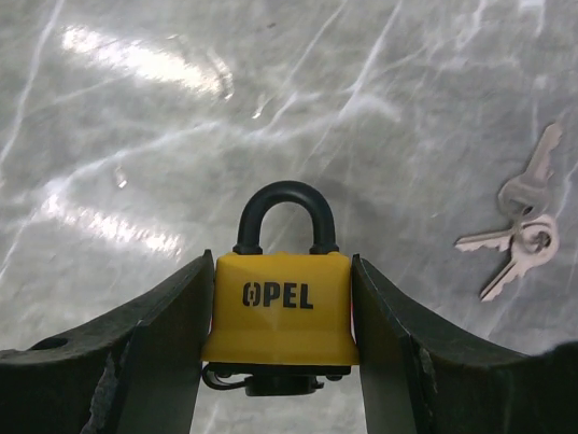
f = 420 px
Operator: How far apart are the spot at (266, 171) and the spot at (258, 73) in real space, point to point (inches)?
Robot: 1.5 in or so.
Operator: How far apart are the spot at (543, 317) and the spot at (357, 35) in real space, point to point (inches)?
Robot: 5.7 in or so.
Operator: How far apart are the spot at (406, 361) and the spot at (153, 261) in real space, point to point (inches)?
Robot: 5.8 in or so.
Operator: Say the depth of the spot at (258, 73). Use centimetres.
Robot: It's about 16.7 cm away.
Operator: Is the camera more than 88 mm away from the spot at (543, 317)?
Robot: yes
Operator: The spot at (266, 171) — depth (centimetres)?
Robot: Estimated at 17.7 cm.
